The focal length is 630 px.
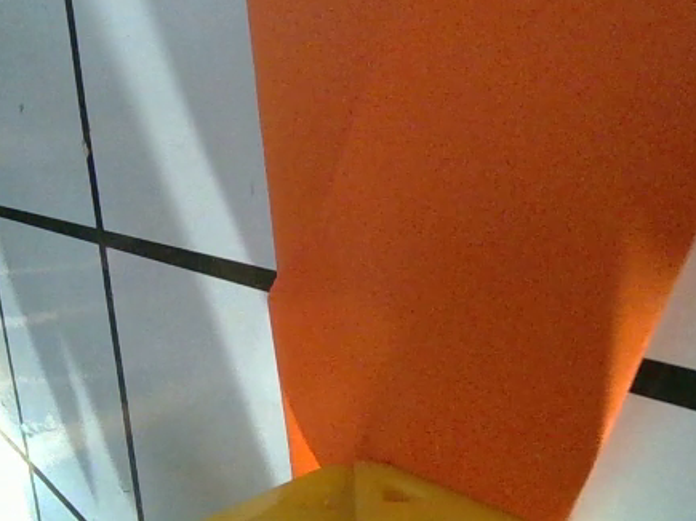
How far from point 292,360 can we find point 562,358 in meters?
0.046

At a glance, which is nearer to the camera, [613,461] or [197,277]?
[613,461]

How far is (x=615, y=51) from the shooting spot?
0.056m

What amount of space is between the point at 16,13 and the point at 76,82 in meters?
0.037

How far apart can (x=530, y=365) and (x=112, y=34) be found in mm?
104

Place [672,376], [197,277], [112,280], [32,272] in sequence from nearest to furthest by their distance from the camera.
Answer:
[672,376]
[197,277]
[112,280]
[32,272]

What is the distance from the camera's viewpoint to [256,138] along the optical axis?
9.8cm

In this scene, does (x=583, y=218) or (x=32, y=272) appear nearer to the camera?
(x=583, y=218)

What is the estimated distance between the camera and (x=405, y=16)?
7.1cm

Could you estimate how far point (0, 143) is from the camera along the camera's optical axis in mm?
190

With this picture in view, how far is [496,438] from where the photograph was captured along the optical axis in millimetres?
74

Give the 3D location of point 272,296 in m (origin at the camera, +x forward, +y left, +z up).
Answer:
(0.099, 0.012, -0.006)

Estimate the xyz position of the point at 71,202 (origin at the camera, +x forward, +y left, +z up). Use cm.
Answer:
(15.8, 7.0, 1.5)

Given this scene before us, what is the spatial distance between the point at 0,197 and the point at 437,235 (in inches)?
6.98

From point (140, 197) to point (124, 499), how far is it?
0.092 m

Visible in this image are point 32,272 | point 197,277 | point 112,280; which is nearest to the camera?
point 197,277

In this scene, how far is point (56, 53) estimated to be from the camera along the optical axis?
14.7 centimetres

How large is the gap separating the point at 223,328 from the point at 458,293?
57mm

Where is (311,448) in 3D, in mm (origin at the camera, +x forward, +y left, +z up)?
(99, 6, -30)

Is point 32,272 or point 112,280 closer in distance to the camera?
point 112,280

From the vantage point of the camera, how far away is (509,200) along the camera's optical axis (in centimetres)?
6.6

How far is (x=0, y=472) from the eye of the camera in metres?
0.284

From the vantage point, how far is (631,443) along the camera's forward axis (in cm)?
6.4
